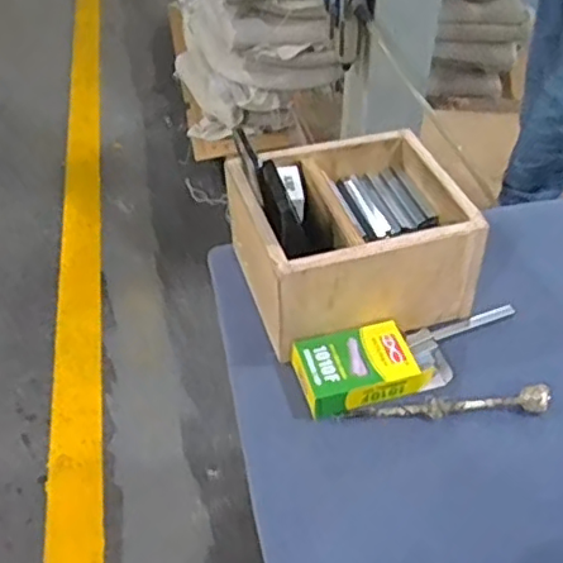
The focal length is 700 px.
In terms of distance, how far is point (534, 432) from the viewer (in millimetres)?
671

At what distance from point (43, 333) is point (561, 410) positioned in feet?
4.587

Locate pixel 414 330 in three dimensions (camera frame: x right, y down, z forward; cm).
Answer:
(14.2, 5.3, 74.9)

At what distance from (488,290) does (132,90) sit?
2.108 metres

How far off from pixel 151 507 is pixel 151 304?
56.5 cm

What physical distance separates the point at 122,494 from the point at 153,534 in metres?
0.114

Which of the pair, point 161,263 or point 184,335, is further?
point 161,263

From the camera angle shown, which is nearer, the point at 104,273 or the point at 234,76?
the point at 104,273

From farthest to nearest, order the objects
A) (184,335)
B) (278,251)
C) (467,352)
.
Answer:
(184,335)
(467,352)
(278,251)

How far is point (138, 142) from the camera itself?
2427 millimetres

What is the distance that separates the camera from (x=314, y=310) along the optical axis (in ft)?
2.300

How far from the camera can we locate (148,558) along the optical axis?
1378mm

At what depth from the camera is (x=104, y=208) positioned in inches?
81.79

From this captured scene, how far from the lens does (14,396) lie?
165.5 centimetres

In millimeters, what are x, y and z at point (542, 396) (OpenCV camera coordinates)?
(254, 112, 675)

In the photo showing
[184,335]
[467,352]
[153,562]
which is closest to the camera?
[467,352]

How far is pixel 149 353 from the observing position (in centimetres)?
171.6

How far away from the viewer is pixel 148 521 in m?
1.423

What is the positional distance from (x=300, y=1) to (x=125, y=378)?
1069 mm

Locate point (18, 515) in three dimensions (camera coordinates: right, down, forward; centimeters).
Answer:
(-53.5, 47.7, 144.9)

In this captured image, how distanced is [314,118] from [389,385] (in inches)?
60.96

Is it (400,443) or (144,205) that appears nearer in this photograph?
(400,443)

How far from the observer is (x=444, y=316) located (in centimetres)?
77.3
